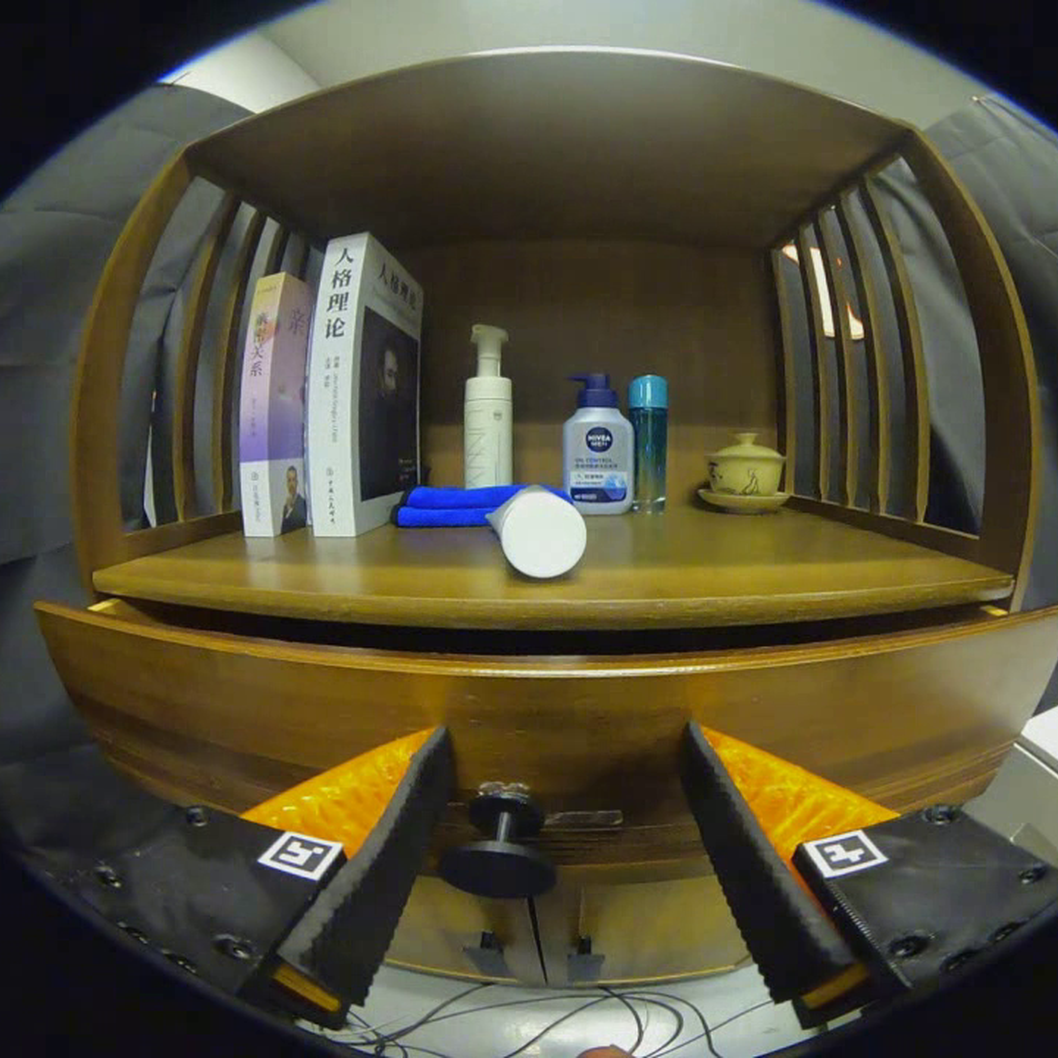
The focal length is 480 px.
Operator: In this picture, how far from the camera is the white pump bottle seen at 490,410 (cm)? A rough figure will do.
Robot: 40 centimetres
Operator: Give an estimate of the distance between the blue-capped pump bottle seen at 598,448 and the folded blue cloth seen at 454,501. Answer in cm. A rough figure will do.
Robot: 13 centimetres
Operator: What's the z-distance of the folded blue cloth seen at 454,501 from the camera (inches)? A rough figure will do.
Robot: 14 inches
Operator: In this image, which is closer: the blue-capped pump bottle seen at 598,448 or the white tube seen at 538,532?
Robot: The white tube
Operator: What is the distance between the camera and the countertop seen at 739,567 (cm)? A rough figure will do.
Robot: 22 centimetres
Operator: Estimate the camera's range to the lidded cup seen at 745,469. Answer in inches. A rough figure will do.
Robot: 16 inches
